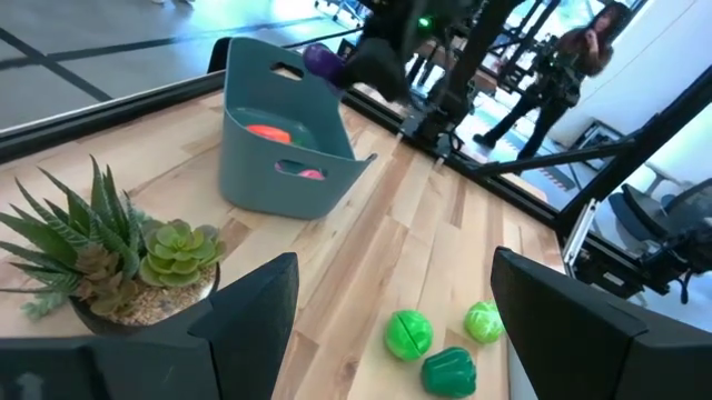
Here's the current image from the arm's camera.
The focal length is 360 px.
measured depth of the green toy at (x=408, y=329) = 36.8cm
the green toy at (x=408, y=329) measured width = 4.9cm
